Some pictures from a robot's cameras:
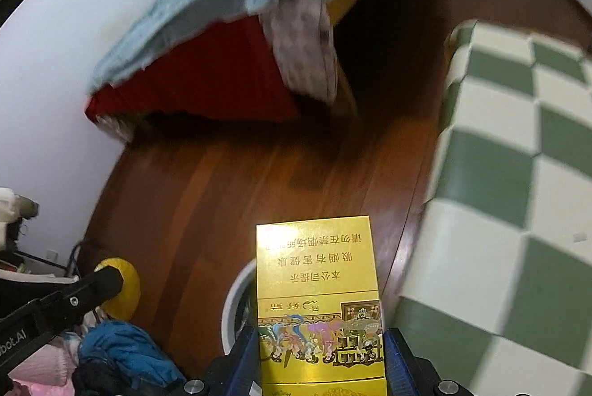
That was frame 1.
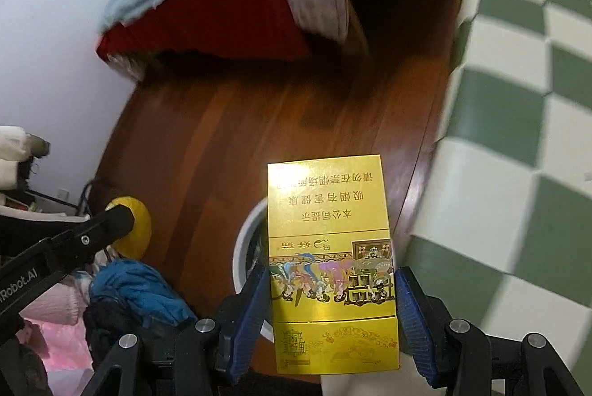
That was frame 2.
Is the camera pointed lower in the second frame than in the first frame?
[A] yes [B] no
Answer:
A
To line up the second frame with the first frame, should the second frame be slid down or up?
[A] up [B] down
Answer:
B
